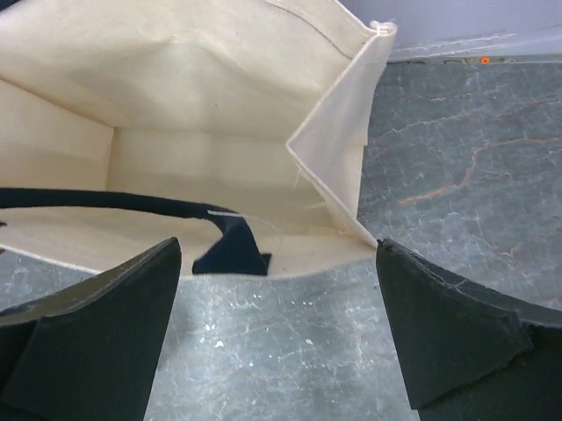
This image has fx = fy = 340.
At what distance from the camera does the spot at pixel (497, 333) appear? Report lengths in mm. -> 68 millimetres
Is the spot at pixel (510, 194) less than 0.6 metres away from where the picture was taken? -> yep
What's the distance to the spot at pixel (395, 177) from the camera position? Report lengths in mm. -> 402 millimetres
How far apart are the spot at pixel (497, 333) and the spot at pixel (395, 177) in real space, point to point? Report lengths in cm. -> 35.2 centimetres
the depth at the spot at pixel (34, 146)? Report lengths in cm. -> 32.9 centimetres
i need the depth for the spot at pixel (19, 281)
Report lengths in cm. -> 46.2 centimetres
